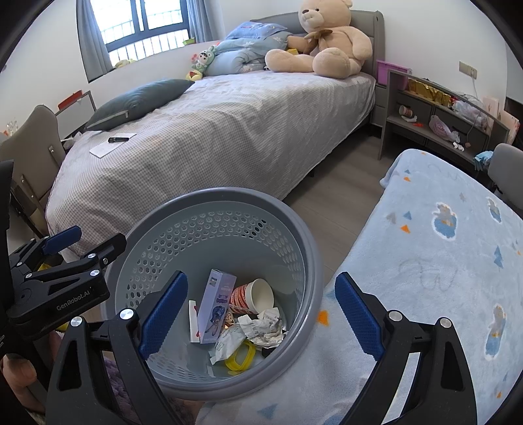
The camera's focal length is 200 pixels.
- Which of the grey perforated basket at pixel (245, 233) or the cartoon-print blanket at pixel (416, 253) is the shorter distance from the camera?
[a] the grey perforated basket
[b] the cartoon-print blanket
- b
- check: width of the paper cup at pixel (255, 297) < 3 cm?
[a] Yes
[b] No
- b
